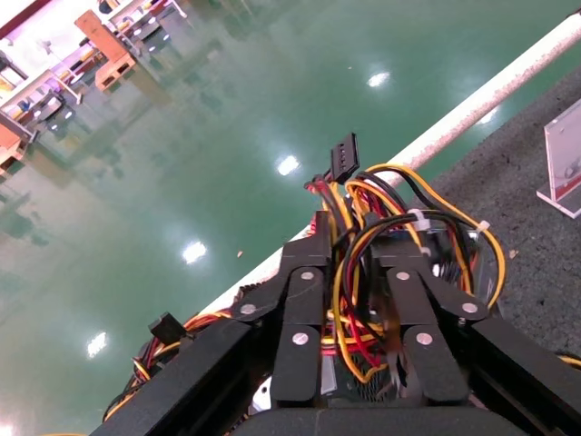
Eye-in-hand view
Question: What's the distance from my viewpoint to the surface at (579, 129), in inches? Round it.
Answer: 13

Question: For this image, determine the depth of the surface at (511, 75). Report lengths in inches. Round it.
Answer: 16

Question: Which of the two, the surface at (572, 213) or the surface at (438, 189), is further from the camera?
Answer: surface at (438, 189)

